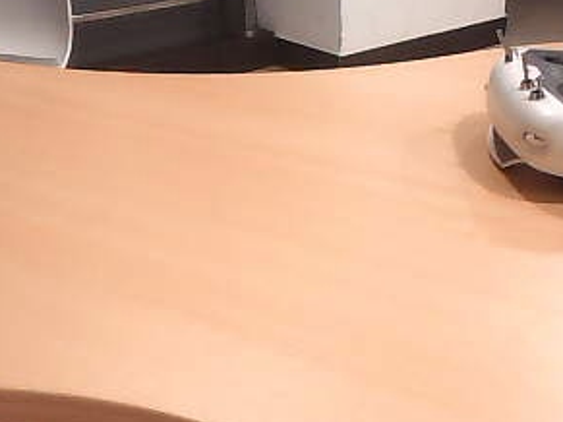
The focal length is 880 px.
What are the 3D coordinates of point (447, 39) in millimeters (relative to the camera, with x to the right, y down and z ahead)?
(686, -699, 3725)

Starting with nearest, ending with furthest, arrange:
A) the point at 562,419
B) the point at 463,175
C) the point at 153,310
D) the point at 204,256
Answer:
1. the point at 562,419
2. the point at 153,310
3. the point at 204,256
4. the point at 463,175

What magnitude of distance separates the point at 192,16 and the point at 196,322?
3268 mm

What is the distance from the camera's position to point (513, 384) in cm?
37.1

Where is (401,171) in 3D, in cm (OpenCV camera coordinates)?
(8.1, -2.6, 59.5)

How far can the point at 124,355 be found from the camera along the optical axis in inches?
15.78

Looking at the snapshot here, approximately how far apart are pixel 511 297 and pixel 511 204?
0.375ft

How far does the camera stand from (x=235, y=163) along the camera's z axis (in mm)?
618

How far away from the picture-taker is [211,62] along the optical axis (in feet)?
11.659

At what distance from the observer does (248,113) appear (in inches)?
28.36

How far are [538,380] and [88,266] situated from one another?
249mm

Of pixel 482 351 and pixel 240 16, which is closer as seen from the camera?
pixel 482 351

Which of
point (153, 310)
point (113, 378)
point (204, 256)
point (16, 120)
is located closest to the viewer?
point (113, 378)

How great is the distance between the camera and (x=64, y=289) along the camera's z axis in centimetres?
46.2

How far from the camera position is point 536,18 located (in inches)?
158.58

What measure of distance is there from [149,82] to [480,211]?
1.248 feet

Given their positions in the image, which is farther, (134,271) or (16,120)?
(16,120)

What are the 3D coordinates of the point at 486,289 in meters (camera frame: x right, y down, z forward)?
(0.105, 0.040, 0.447)

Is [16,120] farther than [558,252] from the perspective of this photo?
Yes

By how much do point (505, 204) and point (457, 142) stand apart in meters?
0.112

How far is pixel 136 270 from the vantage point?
479mm

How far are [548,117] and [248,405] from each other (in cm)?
27.8

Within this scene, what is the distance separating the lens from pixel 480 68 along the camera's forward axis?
803 millimetres
